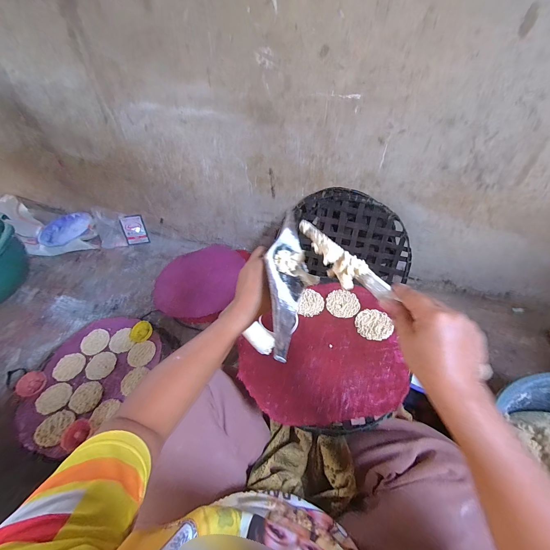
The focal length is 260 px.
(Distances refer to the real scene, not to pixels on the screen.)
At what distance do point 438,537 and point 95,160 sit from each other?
4.555ft

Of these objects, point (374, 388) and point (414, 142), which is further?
point (414, 142)

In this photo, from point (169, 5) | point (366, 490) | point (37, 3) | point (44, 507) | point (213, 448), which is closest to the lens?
point (44, 507)

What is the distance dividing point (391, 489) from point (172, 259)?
0.993 metres

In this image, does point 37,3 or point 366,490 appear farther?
point 37,3

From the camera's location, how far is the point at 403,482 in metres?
0.398

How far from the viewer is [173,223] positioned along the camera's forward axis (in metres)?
1.101

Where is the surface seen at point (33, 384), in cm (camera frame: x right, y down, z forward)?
(-63.4, 28.7, 68.0)

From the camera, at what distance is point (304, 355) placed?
535 millimetres

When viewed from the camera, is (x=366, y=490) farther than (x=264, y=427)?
No

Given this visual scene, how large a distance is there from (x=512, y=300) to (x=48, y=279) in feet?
5.449

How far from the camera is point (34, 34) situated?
732 millimetres

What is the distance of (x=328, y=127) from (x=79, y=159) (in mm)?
1002

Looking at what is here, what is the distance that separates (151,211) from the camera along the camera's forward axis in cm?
109.1

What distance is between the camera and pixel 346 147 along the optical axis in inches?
26.56

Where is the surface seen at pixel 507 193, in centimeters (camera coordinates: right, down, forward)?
(56.9, -20.0, 63.2)

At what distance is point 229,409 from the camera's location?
1.651 feet

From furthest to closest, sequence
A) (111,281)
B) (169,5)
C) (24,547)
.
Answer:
(111,281)
(169,5)
(24,547)

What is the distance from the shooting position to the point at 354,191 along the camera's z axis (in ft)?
2.448

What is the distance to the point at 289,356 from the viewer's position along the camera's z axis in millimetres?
533

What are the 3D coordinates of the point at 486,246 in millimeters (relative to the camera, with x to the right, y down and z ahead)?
(599, -82, 733)

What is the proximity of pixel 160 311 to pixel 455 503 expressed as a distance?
856mm

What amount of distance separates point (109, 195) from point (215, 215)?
0.508 meters
